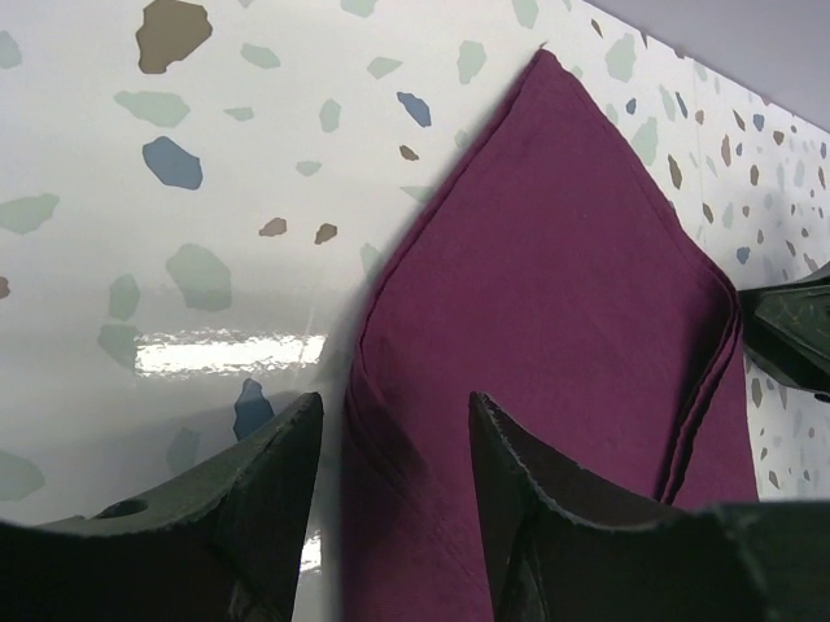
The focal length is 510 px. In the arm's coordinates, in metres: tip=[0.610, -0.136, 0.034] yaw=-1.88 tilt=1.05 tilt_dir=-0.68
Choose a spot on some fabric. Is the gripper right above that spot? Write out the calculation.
Fabric: pixel (549, 285)
Spot straight below the gripper: (374, 396)
Error right in the image ~ 0.083 m
Error up in the image ~ 0.043 m
Image right, in the arm's axes = (cos(yaw), sin(yaw)) = (cos(-1.88), sin(-1.88)) = (-0.304, -0.953)
Image up, in the arm's axes = (-sin(yaw), cos(yaw)) = (0.953, -0.304)
Move = error right * image right + error up * image up = 0.083 * (-0.304, -0.953) + 0.043 * (0.953, -0.304) = (0.016, -0.092) m
Goal = tip + move = (0.610, -0.136) + (0.016, -0.092) = (0.626, -0.228) m
Distance to move = sqrt(0.016**2 + (-0.092)**2) = 0.093 m
Lined up (within 0.02 m)? 0.093 >= 0.02, so no
